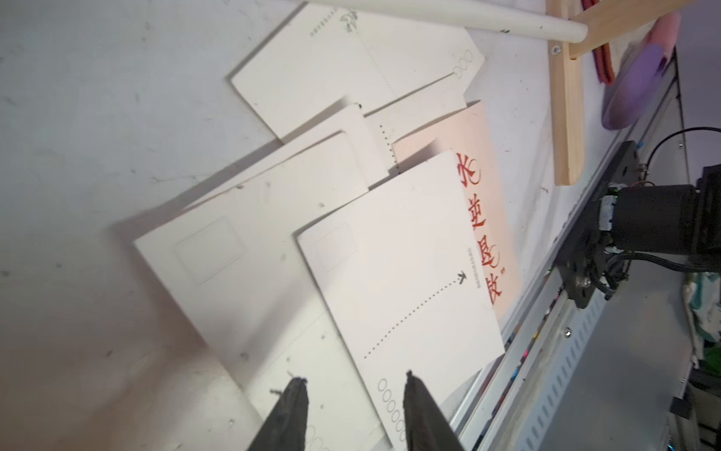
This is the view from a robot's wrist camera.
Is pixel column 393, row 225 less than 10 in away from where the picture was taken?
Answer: yes
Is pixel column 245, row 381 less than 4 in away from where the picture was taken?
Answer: no
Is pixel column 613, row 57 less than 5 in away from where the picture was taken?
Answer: no
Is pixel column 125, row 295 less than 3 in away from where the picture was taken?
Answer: no
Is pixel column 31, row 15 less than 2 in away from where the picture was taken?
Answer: no
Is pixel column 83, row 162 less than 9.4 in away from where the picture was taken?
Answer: yes
